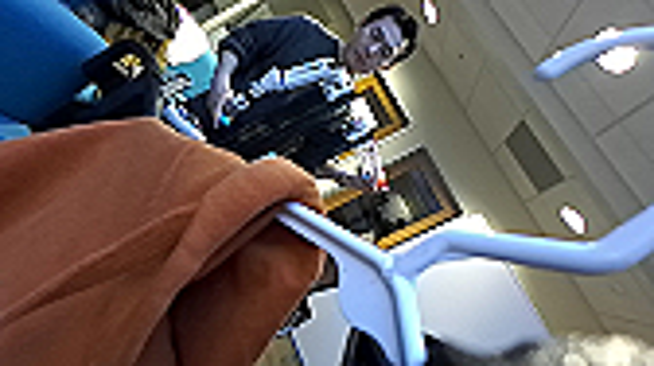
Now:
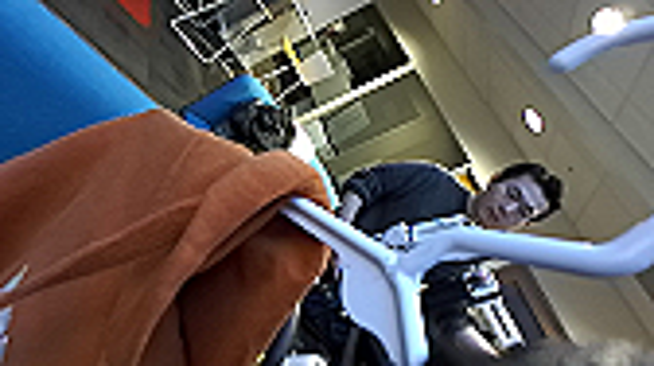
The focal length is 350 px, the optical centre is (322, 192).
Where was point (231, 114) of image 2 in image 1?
out of view
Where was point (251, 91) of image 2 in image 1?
out of view
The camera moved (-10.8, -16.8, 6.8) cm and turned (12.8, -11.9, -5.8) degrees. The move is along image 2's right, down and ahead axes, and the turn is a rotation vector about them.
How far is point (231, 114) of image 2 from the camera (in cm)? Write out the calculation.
Same point in image 1: out of view, so can't triangulate
Estimated depth ≈ 159.9 cm
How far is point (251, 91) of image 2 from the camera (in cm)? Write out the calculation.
Same point in image 1: out of view, so can't triangulate
Estimated depth ≈ 162.8 cm
